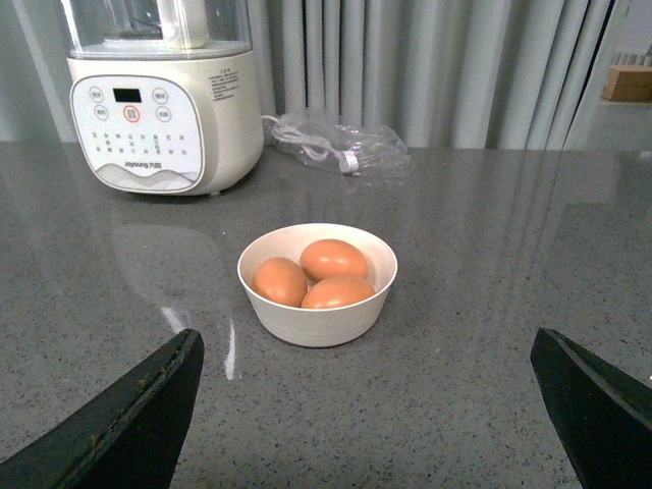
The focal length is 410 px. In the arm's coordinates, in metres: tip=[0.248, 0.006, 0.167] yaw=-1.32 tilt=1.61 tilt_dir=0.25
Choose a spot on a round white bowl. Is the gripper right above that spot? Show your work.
Round white bowl: at (317, 318)
Going straight down, the gripper lands: below the picture
Offset right in the picture ≈ -0.018 m
Offset up in the picture ≈ 0.133 m
Picture right, in the arm's axes = (cos(yaw), sin(yaw)) = (cos(-1.32), sin(-1.32)) = (0.248, -0.969)
Picture up, in the arm's axes = (-sin(yaw), cos(yaw)) = (0.969, 0.248)
Move = offset right · picture right + offset up · picture up = -0.018 · (0.248, -0.969) + 0.133 · (0.969, 0.248) = (0.124, 0.050) m
Goal = tip + move = (0.248, 0.006) + (0.124, 0.050) = (0.372, 0.056) m
Length of the move = √(0.124² + 0.050²) = 0.134 m
Lined up (within 0.02 m)? 0.134 ≥ 0.02, so no
